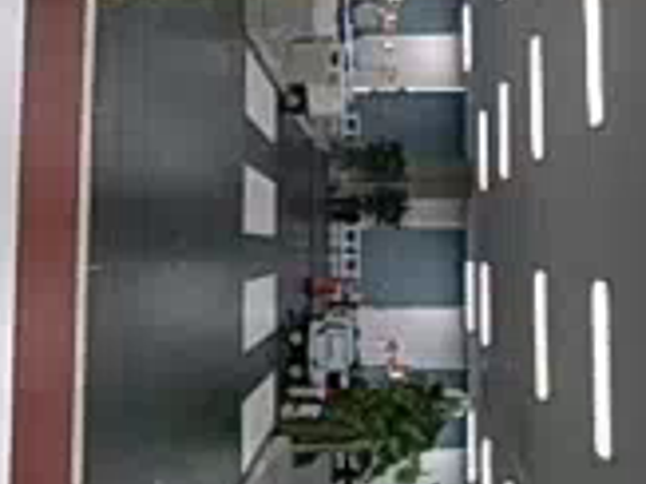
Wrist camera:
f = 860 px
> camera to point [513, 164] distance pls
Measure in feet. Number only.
30.2
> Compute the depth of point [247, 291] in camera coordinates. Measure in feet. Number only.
23.2
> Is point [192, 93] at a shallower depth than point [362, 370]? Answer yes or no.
Yes.
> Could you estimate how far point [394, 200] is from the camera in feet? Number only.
35.7
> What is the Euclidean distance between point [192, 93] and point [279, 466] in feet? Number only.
15.0
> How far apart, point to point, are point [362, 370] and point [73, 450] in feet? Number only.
26.3
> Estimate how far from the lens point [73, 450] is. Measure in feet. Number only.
10.3
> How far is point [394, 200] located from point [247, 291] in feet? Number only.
13.8
